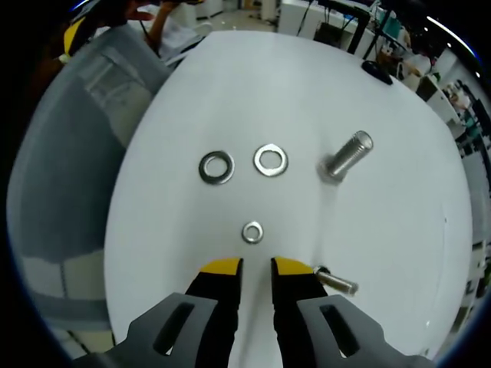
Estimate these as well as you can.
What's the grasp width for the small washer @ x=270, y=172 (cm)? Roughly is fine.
A gripper closing on the small washer @ x=270, y=172 needs an opening of about 3cm.
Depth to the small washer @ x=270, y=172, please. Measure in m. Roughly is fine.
Relative to the camera, the small washer @ x=270, y=172 sits at a depth of 0.16m.
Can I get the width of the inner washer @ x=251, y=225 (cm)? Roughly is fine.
The real-world width of the inner washer @ x=251, y=225 is close to 2cm.
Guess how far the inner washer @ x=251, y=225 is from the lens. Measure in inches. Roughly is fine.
The distance from the camera to the inner washer @ x=251, y=225 is 6in.
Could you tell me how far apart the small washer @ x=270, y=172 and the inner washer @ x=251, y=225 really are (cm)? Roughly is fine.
From the small washer @ x=270, y=172 to the inner washer @ x=251, y=225 it is 5cm.
